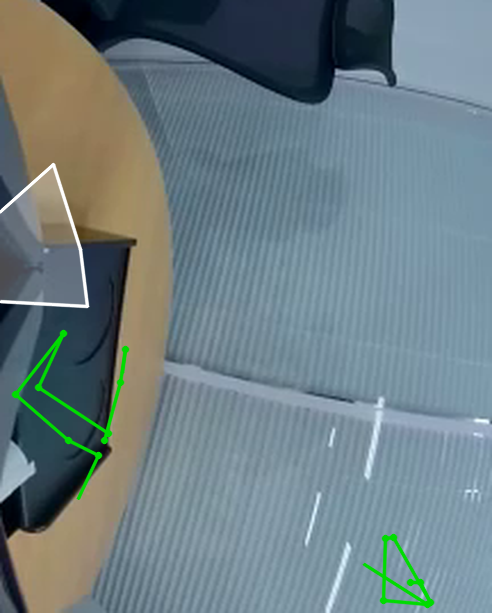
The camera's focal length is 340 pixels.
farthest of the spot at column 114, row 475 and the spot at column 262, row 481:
the spot at column 262, row 481
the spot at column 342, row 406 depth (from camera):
83.1 centimeters
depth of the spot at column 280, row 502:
79.1 centimeters
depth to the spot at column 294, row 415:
83.5 centimeters
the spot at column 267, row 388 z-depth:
84.0 centimeters
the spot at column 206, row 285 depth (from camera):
91.5 centimeters
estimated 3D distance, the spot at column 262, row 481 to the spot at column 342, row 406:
26.2 centimeters
